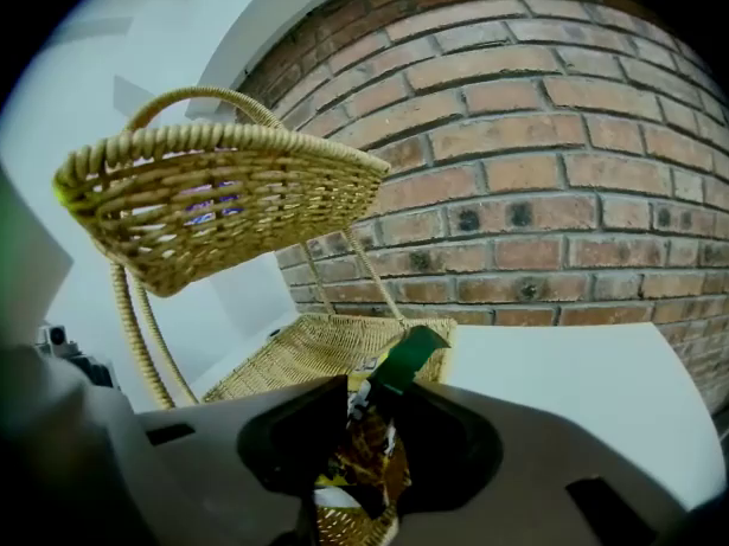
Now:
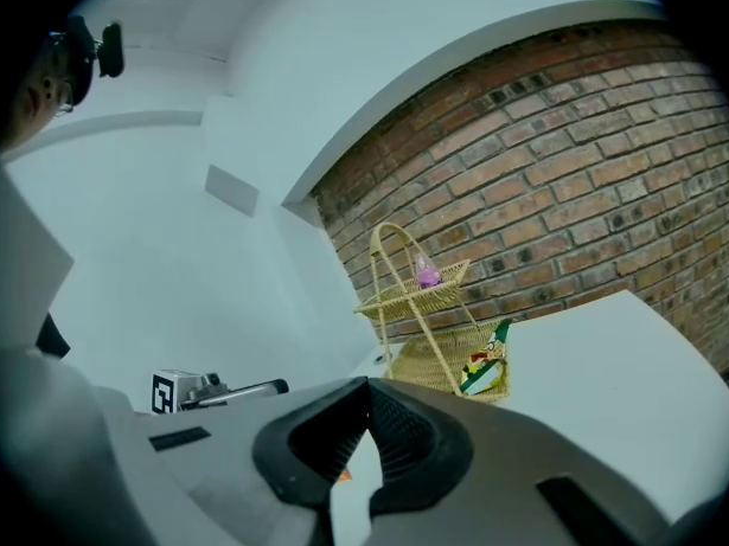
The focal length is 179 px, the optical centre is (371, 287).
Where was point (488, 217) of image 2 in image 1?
[468, 131]
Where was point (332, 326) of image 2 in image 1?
[221, 281]
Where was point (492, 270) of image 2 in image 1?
[457, 227]
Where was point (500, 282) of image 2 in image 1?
[467, 251]
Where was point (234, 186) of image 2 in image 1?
out of view
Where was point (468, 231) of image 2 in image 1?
[428, 150]
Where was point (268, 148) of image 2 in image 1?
out of view
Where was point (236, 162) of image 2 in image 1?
out of view
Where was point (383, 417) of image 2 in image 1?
on the gripper
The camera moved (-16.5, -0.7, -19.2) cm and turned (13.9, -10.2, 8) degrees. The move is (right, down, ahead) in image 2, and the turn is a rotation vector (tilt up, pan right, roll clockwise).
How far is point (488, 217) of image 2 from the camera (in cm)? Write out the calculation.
Same point in image 1: (468, 131)
Lens distortion: too large to triangulate
Estimated depth ≈ 40.5 cm
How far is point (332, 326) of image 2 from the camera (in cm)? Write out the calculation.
Same point in image 1: (221, 281)
Lens distortion: too large to triangulate
Estimated depth ≈ 62.6 cm
